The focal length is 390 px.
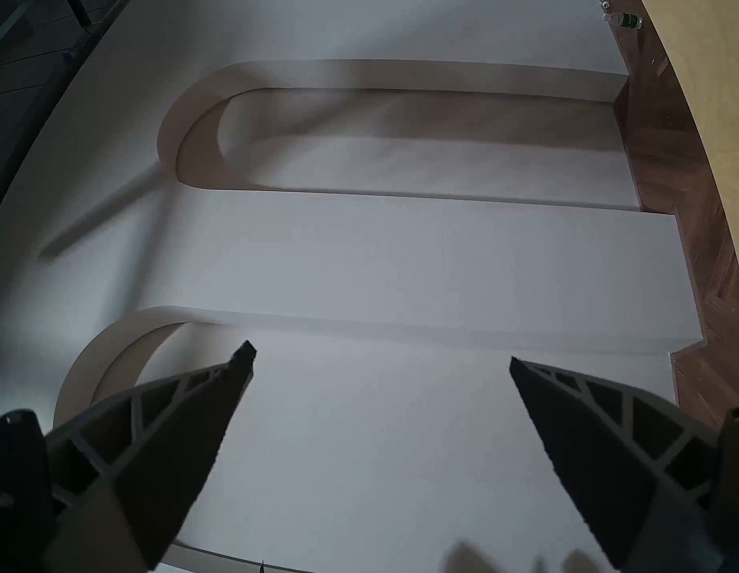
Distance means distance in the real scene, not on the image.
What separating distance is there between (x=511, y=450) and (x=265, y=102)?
1.95 metres

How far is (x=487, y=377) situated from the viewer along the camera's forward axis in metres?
1.35

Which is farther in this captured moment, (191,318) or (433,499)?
(191,318)

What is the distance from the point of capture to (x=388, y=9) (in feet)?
6.21

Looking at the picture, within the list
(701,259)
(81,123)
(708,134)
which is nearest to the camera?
(708,134)

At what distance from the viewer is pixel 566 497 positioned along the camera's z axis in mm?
1196

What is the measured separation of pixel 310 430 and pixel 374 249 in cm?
66.5

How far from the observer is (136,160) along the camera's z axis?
162.8 centimetres

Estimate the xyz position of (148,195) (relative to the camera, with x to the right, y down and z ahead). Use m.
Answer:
(-0.916, -0.368, 1.546)

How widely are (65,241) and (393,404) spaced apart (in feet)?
4.86

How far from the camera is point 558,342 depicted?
1.27 metres

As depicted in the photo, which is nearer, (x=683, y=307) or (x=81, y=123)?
(x=683, y=307)

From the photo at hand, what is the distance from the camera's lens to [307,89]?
1956mm

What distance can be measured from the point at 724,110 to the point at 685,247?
130.3 cm

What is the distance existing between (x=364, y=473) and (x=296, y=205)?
977mm

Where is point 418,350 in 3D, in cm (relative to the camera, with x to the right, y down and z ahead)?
(17.7, 23.3, 140.6)

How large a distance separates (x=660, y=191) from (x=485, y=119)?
2.794 feet

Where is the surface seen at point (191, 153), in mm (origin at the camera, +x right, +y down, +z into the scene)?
(-894, -653, 1862)

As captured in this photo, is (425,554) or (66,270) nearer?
(425,554)

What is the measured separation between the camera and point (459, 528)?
1198 millimetres

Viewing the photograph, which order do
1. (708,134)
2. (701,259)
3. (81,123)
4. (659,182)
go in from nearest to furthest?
(708,134) < (701,259) < (659,182) < (81,123)

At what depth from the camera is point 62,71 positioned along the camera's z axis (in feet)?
6.55

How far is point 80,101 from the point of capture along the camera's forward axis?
72.82 inches
